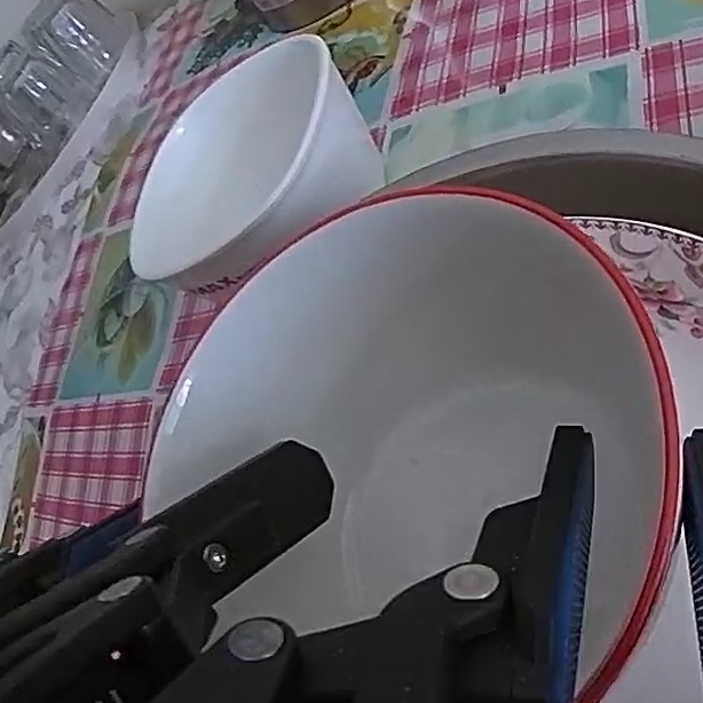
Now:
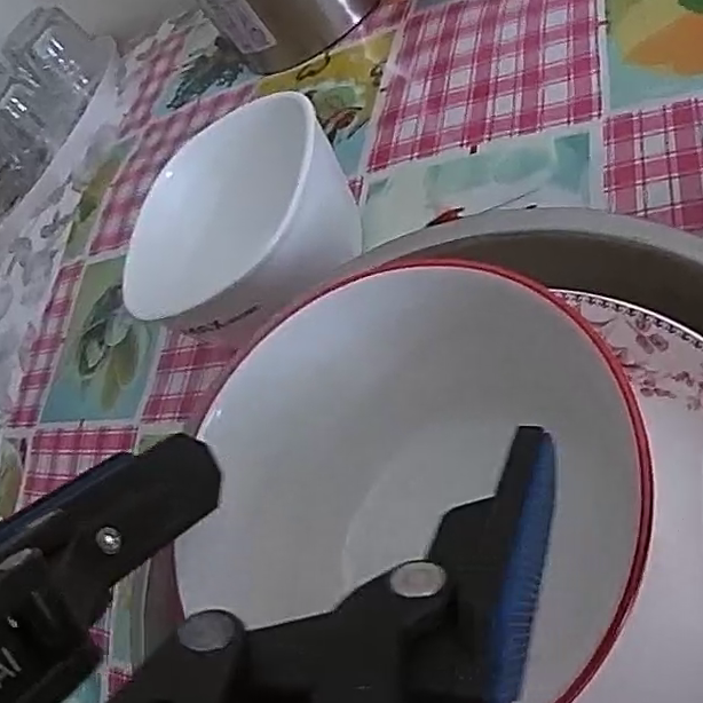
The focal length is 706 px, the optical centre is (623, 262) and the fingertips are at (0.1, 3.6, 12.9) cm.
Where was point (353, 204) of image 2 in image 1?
[376, 153]
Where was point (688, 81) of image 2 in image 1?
out of view
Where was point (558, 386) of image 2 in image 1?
[584, 338]
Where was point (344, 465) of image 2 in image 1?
[349, 426]
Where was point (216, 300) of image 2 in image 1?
[221, 254]
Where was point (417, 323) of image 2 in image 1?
[415, 264]
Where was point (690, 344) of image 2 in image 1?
out of view
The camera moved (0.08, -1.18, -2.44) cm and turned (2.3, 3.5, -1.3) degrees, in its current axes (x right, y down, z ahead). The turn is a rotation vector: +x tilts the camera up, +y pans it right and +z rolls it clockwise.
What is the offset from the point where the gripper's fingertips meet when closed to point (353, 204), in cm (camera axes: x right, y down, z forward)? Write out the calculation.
Match in image 1: (376, 153)
Lens distortion: too large to triangulate
Depth by eye: about 29.6 cm
Right of the camera: about -11.9 cm
Down from the camera: about -2.6 cm
From the fingertips = (right, down, depth) - fingertips = (-11.9, -2.6, 29.6) - (0.1, 3.6, 12.9) = (-12.0, -6.2, 16.7) cm
Between the fingers? no
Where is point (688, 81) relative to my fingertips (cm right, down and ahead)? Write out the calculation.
Match in image 1: out of view, so can't triangulate
Depth by eye: about 30.3 cm
Right of the camera: about 2.9 cm
Down from the camera: about -8.0 cm
From the fingertips = (right, down, depth) - fingertips = (2.9, -8.0, 30.3) - (0.1, 3.6, 12.9) = (2.8, -11.6, 17.4) cm
Between the fingers? no
